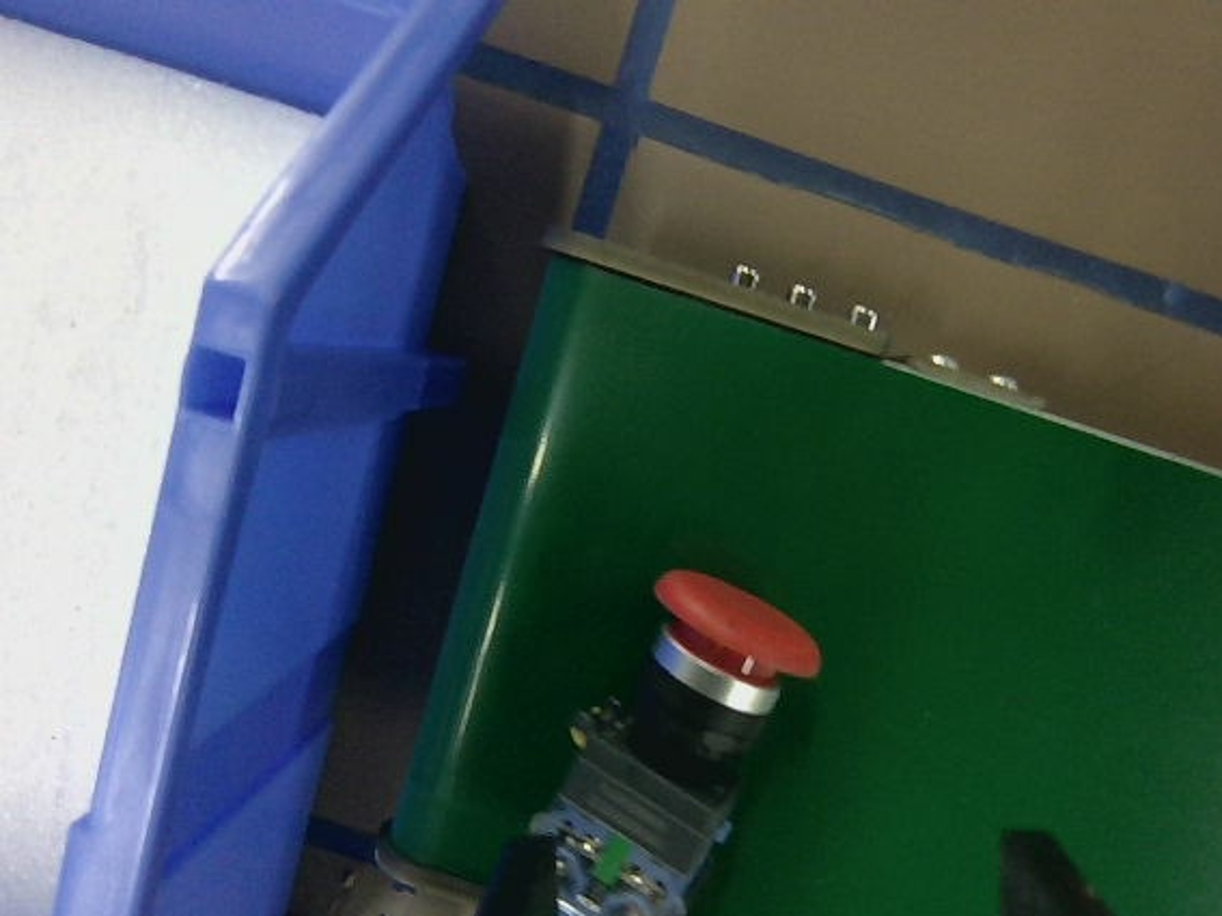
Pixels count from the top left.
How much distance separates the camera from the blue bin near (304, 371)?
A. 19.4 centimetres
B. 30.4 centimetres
A
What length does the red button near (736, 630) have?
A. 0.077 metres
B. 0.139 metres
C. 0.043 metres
C
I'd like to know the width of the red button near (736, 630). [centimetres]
1.9 centimetres
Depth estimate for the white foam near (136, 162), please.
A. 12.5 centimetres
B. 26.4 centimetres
B
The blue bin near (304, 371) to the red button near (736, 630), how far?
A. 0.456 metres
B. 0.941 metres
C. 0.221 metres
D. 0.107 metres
D
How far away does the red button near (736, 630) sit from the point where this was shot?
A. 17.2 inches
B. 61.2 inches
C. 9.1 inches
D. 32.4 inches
C
